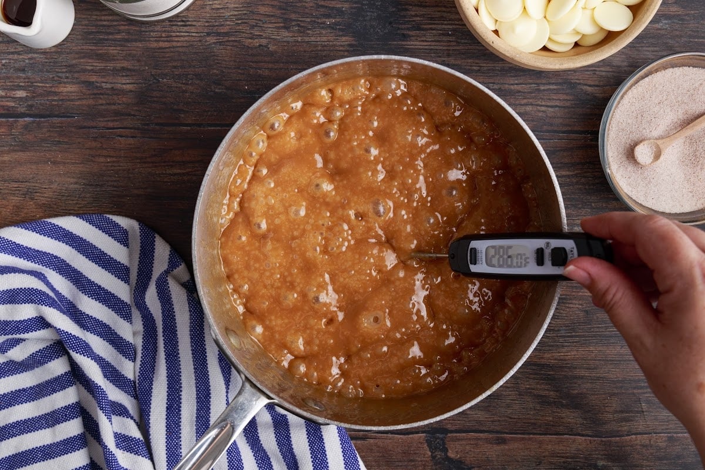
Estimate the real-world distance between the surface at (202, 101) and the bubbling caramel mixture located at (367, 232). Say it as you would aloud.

twelve centimetres

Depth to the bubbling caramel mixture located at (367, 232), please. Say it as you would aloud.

forty-four centimetres

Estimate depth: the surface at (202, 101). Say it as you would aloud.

forty-eight centimetres

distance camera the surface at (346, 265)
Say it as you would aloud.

forty-four centimetres

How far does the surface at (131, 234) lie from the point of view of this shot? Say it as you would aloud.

forty-eight centimetres

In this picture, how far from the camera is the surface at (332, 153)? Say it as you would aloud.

forty-four centimetres

